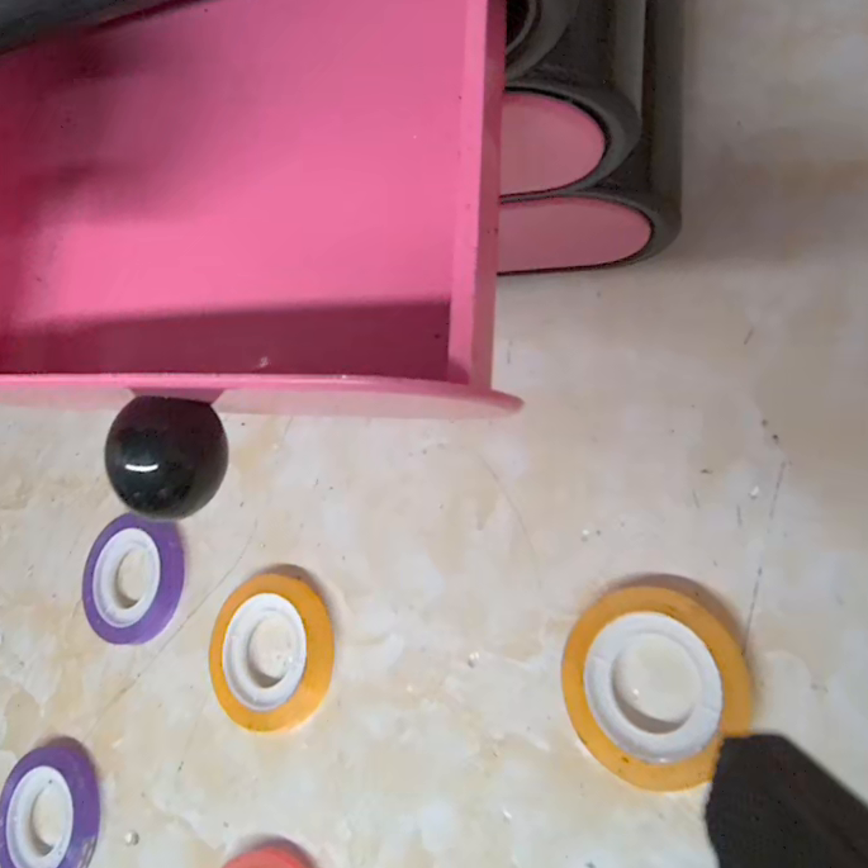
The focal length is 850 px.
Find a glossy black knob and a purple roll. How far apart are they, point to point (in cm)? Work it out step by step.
Glossy black knob: at (170, 435), depth ~ 21.1 cm
Purple roll: at (43, 867), depth ~ 36.6 cm
Difference in the image plane ~ 20.8 cm
Depth difference = 36.6 - 21.1 = 15.5 cm
Total distance = sqrt(difference in the image plane**2 + depth difference**2) = sqrt(20.8**2 + 15.5**2) = 25.9 cm
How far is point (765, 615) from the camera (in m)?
0.26
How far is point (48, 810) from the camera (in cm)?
37.7
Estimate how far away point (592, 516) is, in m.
0.29
